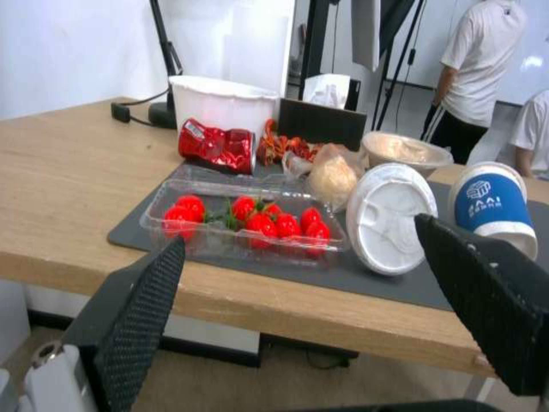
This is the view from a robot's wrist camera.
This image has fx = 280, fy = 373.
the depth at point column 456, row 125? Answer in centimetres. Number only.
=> 192.9
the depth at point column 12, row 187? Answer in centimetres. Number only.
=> 30.3
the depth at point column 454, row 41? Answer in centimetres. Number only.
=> 174.9
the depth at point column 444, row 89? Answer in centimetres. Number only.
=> 183.0
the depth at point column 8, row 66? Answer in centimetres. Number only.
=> 81.5
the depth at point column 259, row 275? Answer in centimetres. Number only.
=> 25.7
